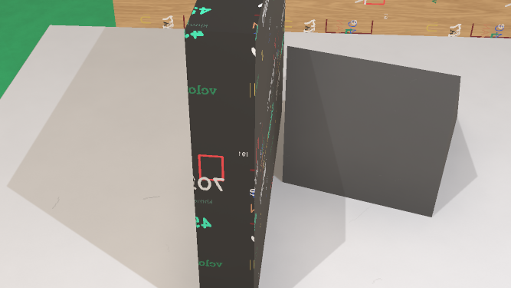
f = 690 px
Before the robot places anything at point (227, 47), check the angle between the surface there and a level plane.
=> 90°
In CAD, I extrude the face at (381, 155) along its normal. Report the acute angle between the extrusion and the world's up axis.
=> 90°
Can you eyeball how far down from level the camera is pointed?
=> 36°
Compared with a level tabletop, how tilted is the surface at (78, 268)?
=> 0°
